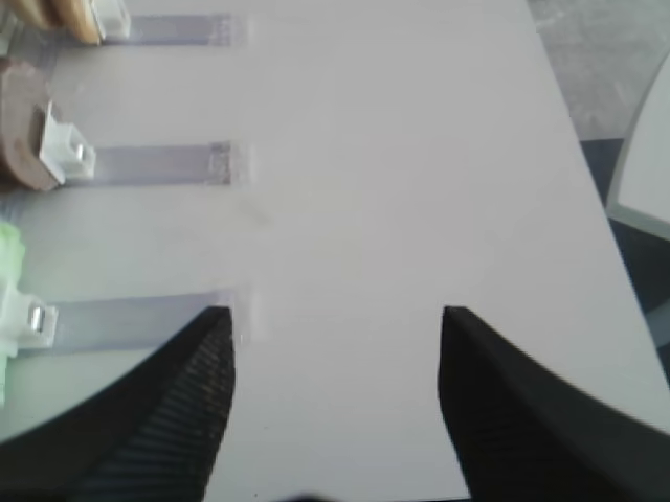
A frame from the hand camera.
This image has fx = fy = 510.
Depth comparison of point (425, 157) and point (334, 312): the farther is point (425, 157).
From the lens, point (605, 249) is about 38.8 cm away.
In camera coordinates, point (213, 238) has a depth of 37.2 cm.
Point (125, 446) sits 6.4 cm from the camera.
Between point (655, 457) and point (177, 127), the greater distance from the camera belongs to point (177, 127).
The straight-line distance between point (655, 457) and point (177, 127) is 40.9 cm.
